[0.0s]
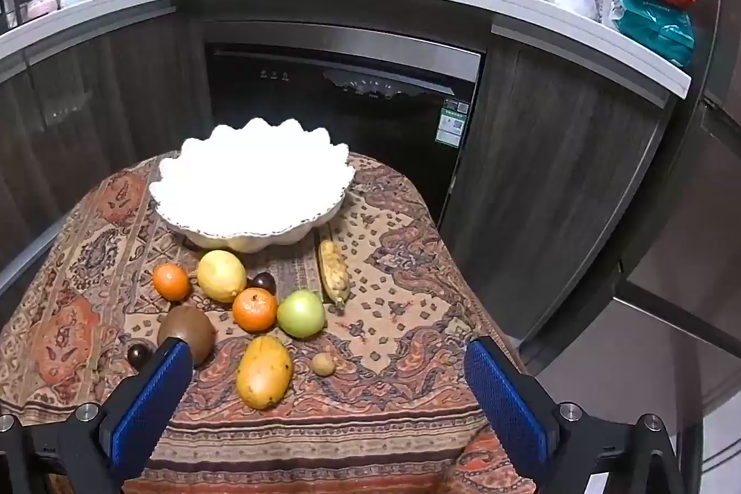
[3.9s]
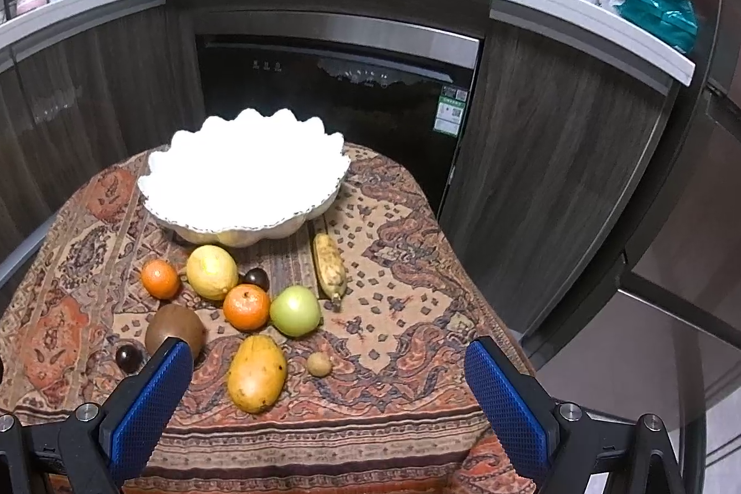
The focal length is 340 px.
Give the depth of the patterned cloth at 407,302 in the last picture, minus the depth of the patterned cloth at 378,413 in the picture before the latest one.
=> 0.071 metres
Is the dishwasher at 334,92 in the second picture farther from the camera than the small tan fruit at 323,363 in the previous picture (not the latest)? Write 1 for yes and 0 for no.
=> 1
